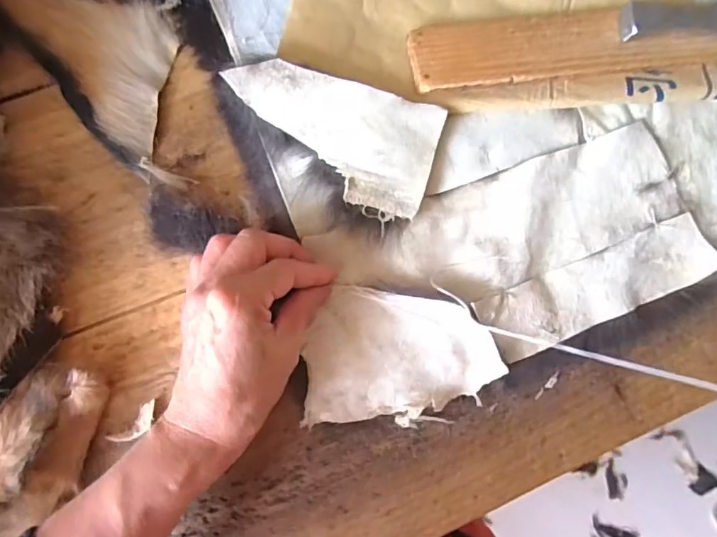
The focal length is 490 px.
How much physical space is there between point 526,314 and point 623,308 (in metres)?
0.067

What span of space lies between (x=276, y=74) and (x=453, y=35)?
129 millimetres

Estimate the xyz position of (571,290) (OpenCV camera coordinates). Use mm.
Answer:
(147, 15, 344)

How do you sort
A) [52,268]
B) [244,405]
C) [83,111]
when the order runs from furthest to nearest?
1. [83,111]
2. [52,268]
3. [244,405]

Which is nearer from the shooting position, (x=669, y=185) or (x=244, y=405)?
(x=244, y=405)

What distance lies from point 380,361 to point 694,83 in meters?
0.302

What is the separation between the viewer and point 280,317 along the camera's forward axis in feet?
0.961

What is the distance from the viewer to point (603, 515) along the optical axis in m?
1.174

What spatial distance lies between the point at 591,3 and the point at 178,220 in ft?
1.102

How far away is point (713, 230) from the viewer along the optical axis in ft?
1.165

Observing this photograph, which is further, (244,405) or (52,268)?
(52,268)

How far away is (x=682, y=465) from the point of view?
1.193m

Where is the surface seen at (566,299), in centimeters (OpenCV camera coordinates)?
(14.2, 2.1, 34.3)

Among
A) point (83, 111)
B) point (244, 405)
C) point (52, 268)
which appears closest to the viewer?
point (244, 405)

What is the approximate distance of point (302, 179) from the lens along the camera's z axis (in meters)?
0.331

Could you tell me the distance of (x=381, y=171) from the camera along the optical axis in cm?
32.9

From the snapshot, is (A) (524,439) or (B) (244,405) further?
(A) (524,439)

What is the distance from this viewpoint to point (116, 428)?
310mm

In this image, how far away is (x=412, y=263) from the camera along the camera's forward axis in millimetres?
328

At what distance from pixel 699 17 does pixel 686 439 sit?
1.161 m

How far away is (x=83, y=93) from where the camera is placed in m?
0.326

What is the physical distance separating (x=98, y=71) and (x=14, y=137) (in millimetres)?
72

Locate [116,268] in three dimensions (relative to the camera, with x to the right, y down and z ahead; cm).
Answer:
(-16.4, 0.0, 32.2)
